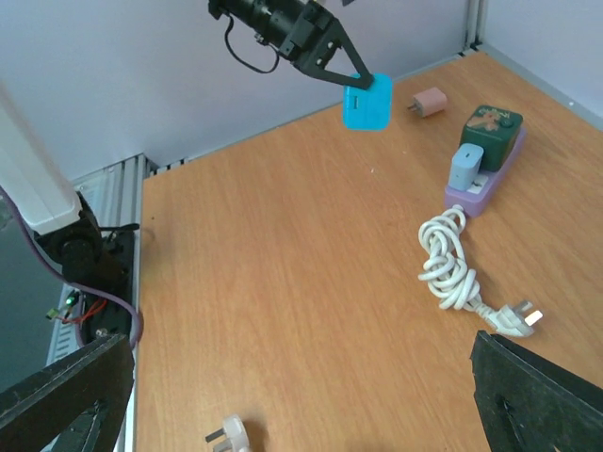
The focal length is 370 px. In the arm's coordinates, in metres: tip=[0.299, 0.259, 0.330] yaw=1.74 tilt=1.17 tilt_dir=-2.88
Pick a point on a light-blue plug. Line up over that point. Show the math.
Light-blue plug: at (467, 157)
Spot straight below the gripper: below the picture
Error right in the picture ≈ 0.157 m
Error up in the picture ≈ 0.321 m
Picture right, in the arm's axes = (cos(yaw), sin(yaw)) = (cos(1.74), sin(1.74)) = (-0.168, 0.986)
Picture up, in the arm's axes = (-sin(yaw), cos(yaw)) = (-0.986, -0.168)
Move = error right × picture right + error up × picture up = 0.157 × (-0.168, 0.986) + 0.321 × (-0.986, -0.168) = (-0.343, 0.101) m
Goal = tip + move = (0.299, 0.259) + (-0.343, 0.101) = (-0.044, 0.360) m
Length of the move = √((-0.343)² + 0.101²) = 0.358 m
Lined up to begin with (within 0.02 m)? 0.358 ≥ 0.02, so no
